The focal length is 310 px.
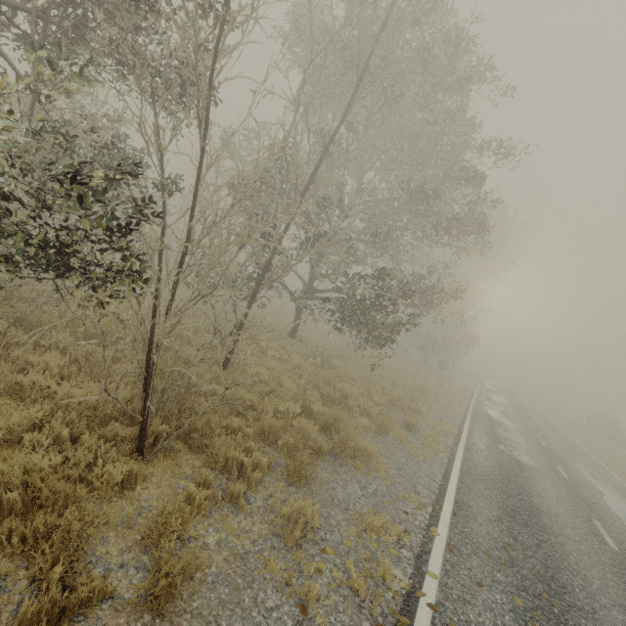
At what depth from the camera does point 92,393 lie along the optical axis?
206 inches

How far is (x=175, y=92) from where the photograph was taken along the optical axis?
635 centimetres

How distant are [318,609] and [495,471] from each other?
8.37 metres

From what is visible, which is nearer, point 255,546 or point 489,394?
point 255,546

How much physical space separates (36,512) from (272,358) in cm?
901

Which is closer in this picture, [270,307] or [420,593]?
[420,593]

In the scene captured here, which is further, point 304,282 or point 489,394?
point 489,394

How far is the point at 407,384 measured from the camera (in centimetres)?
1825

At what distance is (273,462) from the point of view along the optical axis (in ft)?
18.0

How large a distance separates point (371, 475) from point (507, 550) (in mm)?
2652

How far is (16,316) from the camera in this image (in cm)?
657

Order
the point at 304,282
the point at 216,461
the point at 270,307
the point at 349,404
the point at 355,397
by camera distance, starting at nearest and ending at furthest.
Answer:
the point at 216,461, the point at 349,404, the point at 355,397, the point at 304,282, the point at 270,307

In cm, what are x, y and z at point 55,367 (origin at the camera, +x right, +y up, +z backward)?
(-459, -97, -558)

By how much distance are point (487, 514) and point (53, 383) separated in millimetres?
8679

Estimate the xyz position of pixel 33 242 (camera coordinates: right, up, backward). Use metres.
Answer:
(-4.03, 1.02, -4.51)

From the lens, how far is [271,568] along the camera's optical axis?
3740mm

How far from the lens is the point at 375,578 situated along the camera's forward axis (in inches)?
163

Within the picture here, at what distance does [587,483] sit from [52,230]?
1841 cm

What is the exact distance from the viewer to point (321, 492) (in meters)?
5.61

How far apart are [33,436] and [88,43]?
685 cm

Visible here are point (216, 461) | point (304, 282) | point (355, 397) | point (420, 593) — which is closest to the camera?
point (420, 593)

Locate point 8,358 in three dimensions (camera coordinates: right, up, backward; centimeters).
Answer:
(-521, -78, -535)

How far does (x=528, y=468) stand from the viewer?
1119 cm
